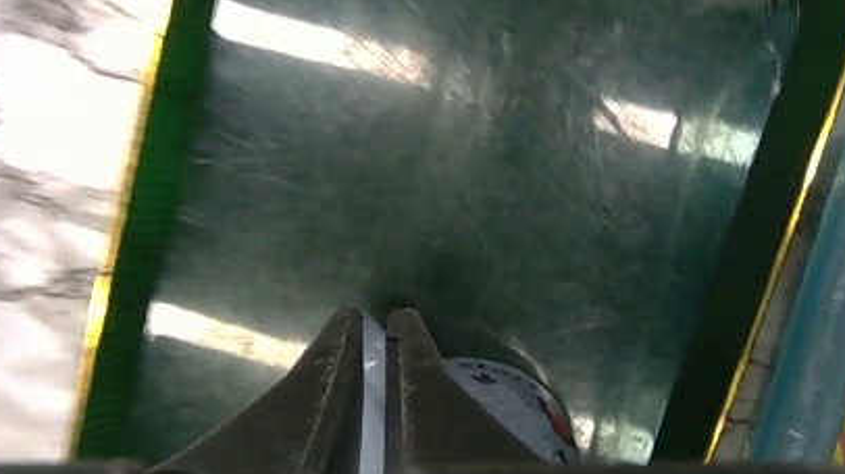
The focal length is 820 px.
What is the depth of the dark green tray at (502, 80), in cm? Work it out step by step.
Actual size ≈ 18.2 cm
Opposite edges: (147, 100), (782, 255)
Apparent size = √((782 − 147)² + (255 − 100)²) = 654 px
Depth = focal length × actual size ÷ apparent size = 820 × 18.2 ÷ 654 = 22.8 cm
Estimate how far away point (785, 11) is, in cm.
22.8
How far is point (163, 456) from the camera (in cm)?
26.8
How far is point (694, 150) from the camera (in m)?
0.237
